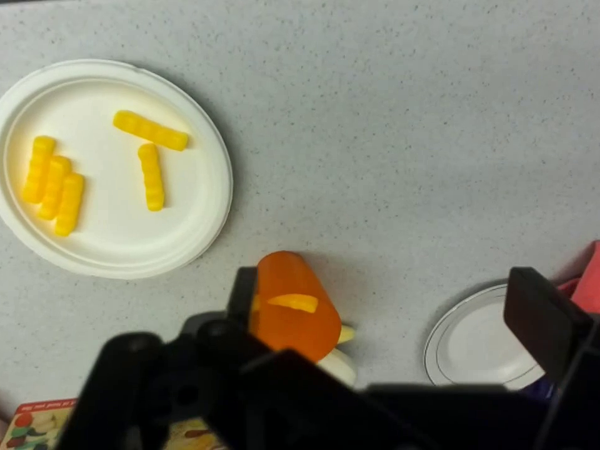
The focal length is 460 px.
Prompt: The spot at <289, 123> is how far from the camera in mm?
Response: 354 mm from the camera.

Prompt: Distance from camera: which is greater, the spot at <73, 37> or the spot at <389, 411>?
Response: The spot at <73, 37>.

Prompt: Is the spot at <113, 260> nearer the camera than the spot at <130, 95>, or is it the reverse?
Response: It looks like the spot at <130, 95> is nearer.

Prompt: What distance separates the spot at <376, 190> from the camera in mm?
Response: I'd say 389 mm.

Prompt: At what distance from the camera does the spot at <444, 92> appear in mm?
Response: 357 mm or so.

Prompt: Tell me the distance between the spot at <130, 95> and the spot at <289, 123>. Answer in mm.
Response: It comes to 117 mm.

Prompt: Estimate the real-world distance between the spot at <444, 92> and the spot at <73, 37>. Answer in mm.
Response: Roughly 270 mm in a straight line.

